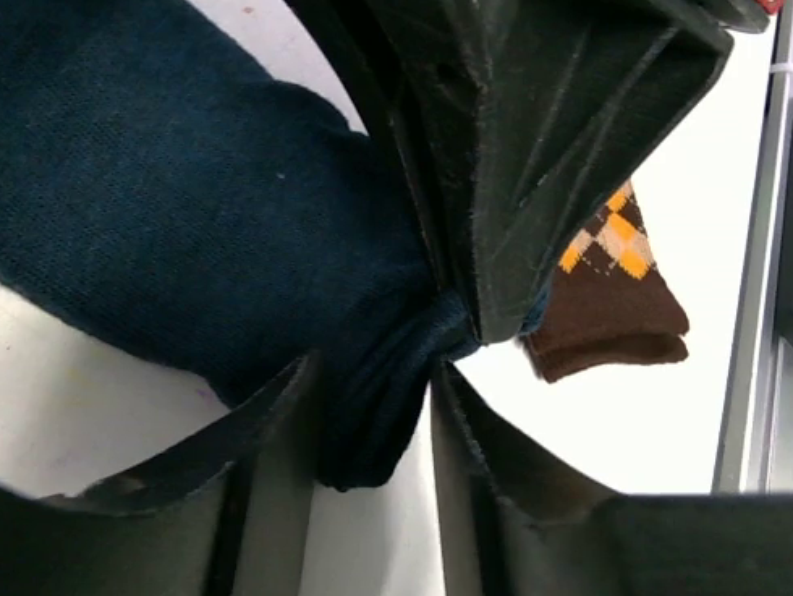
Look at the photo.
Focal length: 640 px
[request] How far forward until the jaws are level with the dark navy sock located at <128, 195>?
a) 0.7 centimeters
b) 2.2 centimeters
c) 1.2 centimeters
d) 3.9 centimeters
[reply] b) 2.2 centimeters
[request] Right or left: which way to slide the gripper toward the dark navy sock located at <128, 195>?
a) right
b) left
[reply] b) left
